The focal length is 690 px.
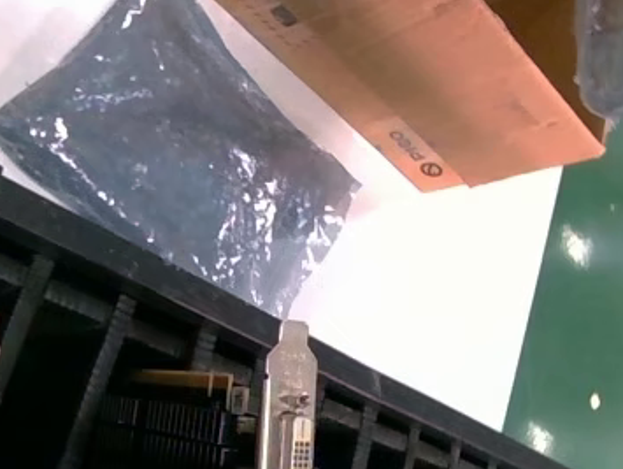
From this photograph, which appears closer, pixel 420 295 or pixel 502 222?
pixel 420 295

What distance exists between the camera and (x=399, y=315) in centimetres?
60.2

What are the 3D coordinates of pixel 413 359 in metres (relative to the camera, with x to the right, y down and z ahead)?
(0.087, 0.108, 0.607)

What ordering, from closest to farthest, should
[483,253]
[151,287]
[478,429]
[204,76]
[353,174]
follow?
[151,287], [478,429], [204,76], [353,174], [483,253]

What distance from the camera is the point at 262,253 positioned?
0.491 m

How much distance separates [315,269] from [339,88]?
0.146 metres

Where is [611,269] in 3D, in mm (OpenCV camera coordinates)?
(1059, 125, 2543)

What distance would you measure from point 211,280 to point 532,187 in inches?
17.93

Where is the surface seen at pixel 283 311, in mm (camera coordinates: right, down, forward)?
(-21, 56, 501)

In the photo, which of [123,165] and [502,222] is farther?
[502,222]

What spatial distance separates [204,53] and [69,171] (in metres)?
0.145

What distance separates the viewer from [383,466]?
39.4cm

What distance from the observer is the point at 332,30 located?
500mm

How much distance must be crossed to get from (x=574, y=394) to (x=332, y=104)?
196.7 cm

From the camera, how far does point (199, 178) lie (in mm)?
463

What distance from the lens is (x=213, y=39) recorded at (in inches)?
19.47

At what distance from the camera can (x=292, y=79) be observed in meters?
0.553

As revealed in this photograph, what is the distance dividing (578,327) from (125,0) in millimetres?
2166

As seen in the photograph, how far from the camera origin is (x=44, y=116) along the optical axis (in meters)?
0.393

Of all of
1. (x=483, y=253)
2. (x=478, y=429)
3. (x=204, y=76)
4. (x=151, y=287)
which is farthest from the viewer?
(x=483, y=253)

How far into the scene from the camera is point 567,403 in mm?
2215

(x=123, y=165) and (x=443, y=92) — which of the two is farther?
(x=443, y=92)

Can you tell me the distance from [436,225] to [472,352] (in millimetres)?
125
